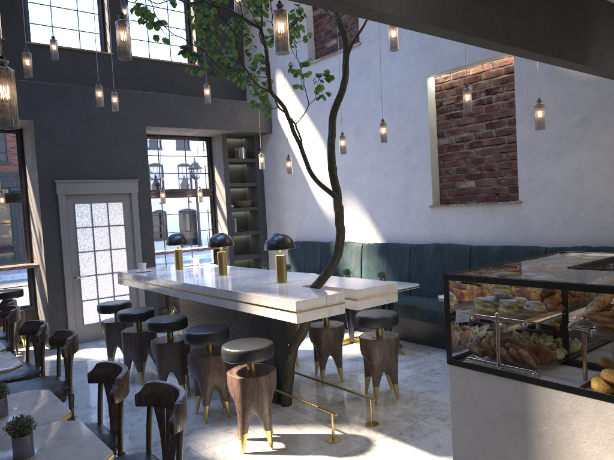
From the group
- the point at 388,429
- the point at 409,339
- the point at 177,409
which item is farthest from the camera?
the point at 409,339

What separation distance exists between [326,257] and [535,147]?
3.47m

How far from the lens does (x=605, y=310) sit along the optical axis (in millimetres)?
2033

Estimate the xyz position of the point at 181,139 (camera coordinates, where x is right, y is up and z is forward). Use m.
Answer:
(-2.11, 1.61, 8.94)

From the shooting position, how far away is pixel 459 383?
8.50 ft

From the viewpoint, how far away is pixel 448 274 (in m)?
2.60

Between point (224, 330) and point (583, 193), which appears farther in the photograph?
point (583, 193)

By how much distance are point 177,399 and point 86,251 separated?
5.53 meters

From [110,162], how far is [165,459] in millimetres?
5761

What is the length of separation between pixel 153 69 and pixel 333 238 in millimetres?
4028

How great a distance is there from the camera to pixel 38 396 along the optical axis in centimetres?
280

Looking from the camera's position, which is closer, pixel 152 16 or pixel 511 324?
pixel 511 324

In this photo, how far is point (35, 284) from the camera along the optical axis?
296 inches

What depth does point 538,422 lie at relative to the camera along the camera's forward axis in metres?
2.28

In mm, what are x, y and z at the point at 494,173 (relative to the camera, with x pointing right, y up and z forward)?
(2141, 698, 6076)

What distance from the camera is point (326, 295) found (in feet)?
12.1

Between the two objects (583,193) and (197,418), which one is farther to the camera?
(583,193)

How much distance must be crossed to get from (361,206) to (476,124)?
204cm

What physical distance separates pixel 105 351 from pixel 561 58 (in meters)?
5.94

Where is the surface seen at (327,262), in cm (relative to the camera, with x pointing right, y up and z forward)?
(30, -42, 799)

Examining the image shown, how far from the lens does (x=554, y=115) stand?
534 cm

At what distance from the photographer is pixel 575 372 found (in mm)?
2142

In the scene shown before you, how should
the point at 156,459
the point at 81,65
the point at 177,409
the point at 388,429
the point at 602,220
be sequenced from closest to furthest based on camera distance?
the point at 177,409 → the point at 156,459 → the point at 388,429 → the point at 602,220 → the point at 81,65
